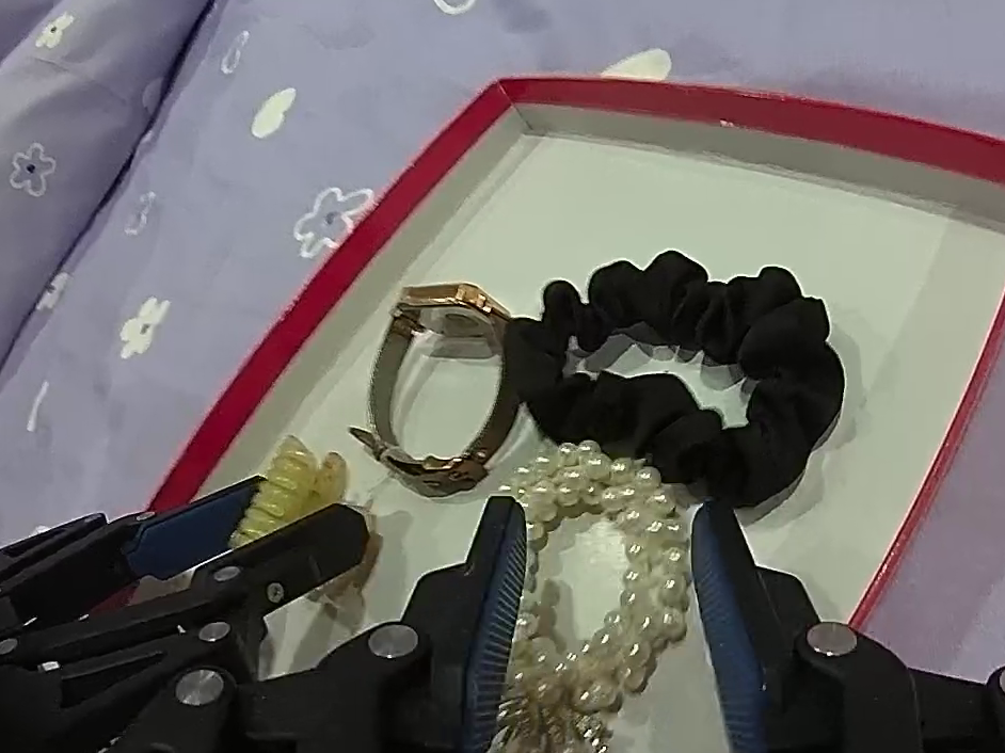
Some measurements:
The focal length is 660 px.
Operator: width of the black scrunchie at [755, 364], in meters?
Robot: Roughly 0.049 meters.
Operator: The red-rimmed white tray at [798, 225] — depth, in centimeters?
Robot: Roughly 18.1 centimeters.
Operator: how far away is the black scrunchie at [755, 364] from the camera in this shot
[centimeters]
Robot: Roughly 14.4 centimeters.
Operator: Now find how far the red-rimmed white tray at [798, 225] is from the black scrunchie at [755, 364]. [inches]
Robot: Roughly 2.3 inches.
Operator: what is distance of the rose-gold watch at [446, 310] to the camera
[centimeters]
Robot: Roughly 19.7 centimeters.
